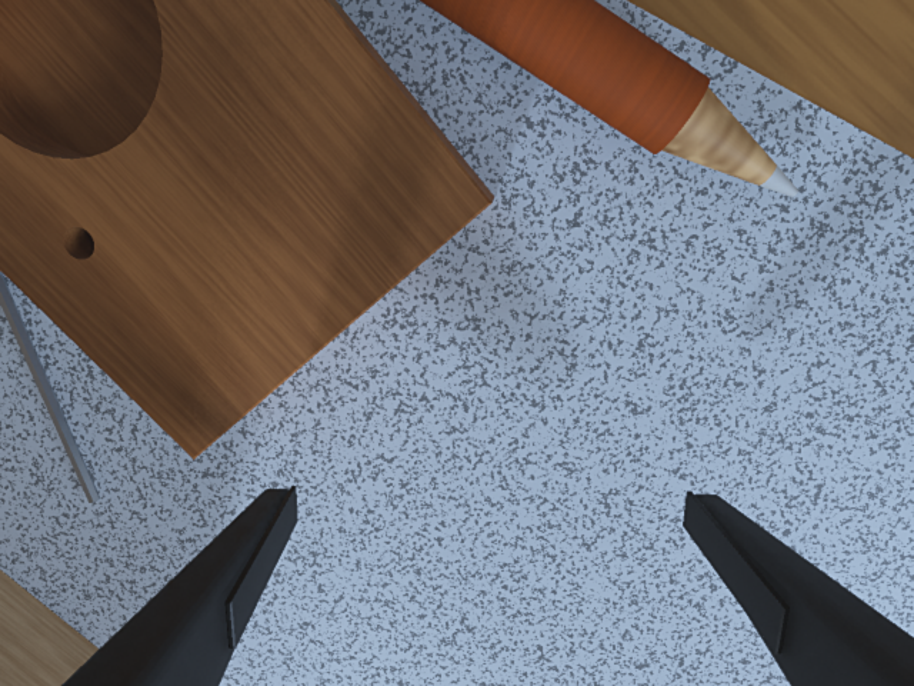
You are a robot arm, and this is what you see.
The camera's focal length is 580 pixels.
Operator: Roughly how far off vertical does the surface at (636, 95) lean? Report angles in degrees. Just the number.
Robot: 71
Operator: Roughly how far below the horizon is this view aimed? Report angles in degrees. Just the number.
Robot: 73
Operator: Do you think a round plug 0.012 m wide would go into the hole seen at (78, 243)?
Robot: No
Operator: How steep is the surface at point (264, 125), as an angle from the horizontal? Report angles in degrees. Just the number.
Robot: 0
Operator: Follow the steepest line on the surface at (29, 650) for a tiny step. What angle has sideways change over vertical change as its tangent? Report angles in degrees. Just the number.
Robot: 0
